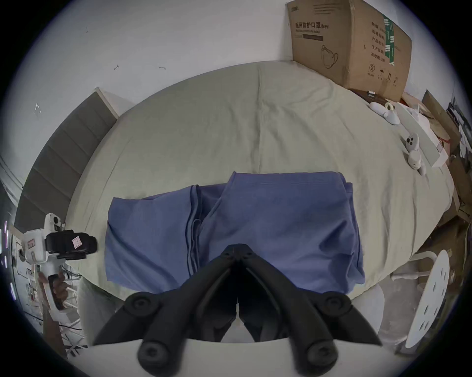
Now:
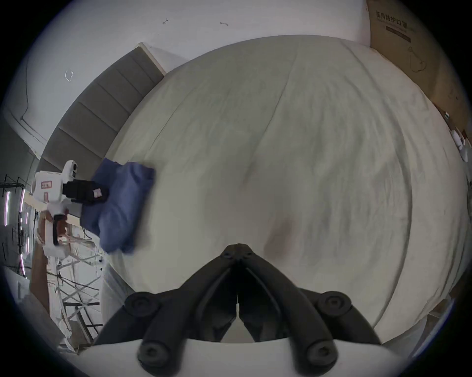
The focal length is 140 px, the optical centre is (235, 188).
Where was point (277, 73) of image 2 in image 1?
[181, 119]
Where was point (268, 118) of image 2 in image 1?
[163, 158]
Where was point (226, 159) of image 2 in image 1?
[139, 188]
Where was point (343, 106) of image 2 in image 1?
[212, 134]
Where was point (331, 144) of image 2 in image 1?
[191, 166]
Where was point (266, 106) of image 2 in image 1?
[164, 149]
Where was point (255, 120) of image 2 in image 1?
[156, 161]
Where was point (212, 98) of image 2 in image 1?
[139, 146]
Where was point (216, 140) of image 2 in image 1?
[136, 178]
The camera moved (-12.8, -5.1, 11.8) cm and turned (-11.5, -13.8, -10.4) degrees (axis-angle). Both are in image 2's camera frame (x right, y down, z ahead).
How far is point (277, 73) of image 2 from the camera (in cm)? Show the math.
In image 1: (181, 119)
Lens distortion: too large to triangulate
Depth by eye ≈ 23.7 cm
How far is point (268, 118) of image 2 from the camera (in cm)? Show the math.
In image 1: (163, 158)
Lens distortion: too large to triangulate
Depth by eye ≈ 19.0 cm
